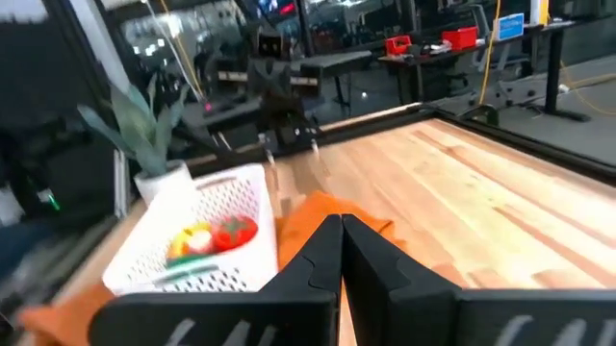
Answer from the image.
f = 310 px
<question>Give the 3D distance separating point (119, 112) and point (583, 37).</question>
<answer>453.7 cm.</answer>
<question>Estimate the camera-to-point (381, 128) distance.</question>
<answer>77.9 cm.</answer>
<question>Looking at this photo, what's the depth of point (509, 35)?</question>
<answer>230.0 cm.</answer>
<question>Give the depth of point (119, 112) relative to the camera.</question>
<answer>50.6 cm.</answer>
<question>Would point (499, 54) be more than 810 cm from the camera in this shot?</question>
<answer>No.</answer>
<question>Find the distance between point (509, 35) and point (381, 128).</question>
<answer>219.3 cm.</answer>
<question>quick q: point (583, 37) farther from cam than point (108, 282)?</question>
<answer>Yes.</answer>
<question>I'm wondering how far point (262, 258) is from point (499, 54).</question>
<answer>404.8 cm.</answer>
